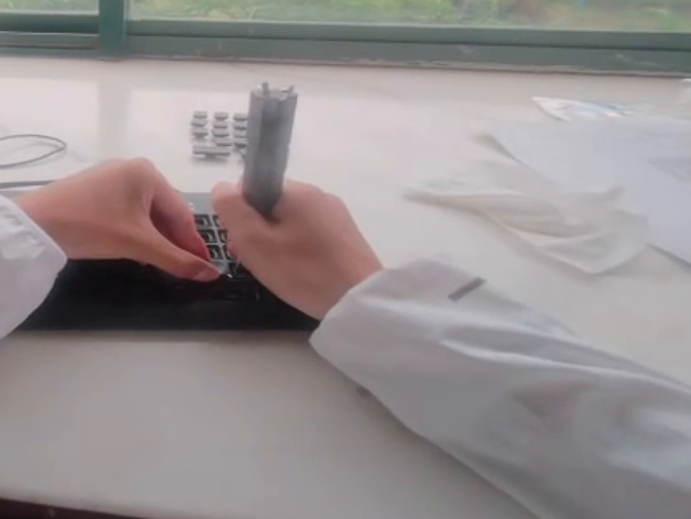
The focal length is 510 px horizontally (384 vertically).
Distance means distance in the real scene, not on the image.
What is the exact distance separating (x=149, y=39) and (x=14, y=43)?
0.726 ft

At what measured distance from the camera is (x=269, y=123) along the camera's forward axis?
0.25 metres

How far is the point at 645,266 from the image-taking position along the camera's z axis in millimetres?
461

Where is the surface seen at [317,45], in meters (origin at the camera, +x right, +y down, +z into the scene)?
(-0.019, -0.431, 0.792)

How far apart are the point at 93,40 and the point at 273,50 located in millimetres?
287

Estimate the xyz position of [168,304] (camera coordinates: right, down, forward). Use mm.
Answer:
(-96, 39, 301)

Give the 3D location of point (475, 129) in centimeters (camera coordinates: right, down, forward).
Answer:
(13.5, -18.4, 63.0)

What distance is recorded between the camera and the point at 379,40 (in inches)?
31.99

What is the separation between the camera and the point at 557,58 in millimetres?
916

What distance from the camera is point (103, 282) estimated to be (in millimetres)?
280

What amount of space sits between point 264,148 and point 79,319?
0.16m

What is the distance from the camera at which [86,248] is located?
254 mm

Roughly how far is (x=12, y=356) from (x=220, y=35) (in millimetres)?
690

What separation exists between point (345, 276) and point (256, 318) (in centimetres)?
7.2

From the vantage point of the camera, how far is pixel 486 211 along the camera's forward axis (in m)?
0.46

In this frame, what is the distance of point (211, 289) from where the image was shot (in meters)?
0.31

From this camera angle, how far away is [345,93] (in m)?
0.70
